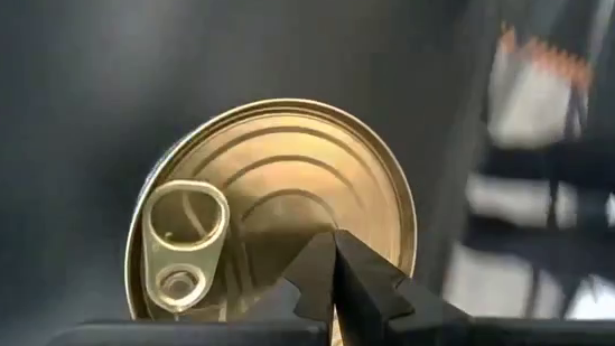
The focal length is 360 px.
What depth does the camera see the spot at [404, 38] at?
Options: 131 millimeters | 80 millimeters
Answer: 131 millimeters
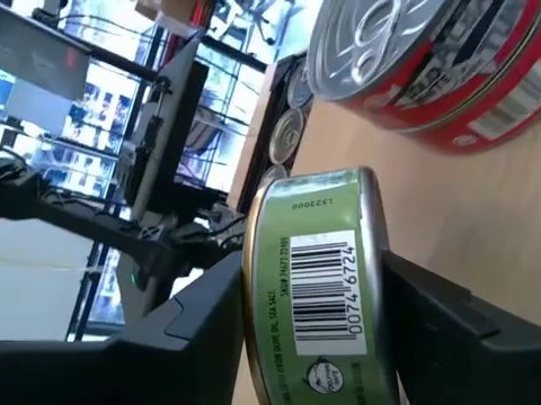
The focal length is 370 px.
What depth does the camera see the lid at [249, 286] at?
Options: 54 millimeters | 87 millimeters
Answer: 87 millimeters
